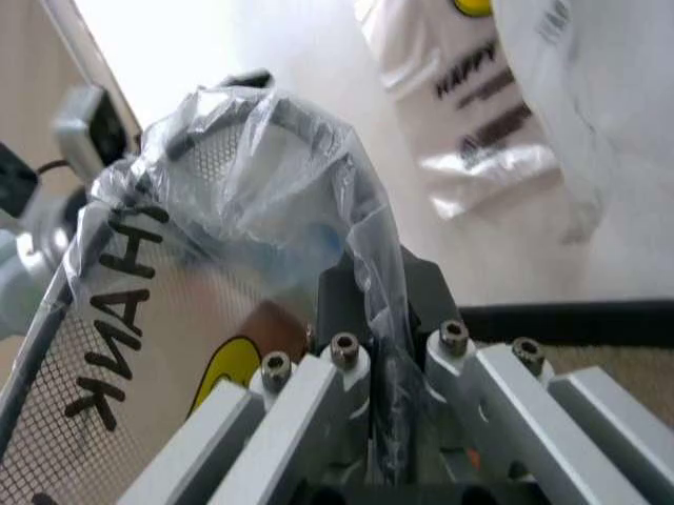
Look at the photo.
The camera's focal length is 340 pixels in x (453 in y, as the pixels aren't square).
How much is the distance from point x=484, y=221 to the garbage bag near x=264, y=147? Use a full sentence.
Between point x=484, y=221 and the garbage bag near x=264, y=147, the distance is 37.8 centimetres.
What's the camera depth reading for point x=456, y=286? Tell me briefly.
Point x=456, y=286 is at a depth of 52.0 centimetres.
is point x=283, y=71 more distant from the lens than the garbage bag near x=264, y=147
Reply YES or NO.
YES
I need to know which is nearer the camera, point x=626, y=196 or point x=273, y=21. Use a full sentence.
In the depth comparison of point x=626, y=196 and point x=273, y=21, the closer one is point x=626, y=196.
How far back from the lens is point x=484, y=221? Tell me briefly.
Point x=484, y=221 appears at a camera distance of 44.5 centimetres.
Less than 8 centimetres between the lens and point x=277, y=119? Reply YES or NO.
NO
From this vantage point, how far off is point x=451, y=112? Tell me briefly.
Looking through the camera, point x=451, y=112 is about 40.4 centimetres away.
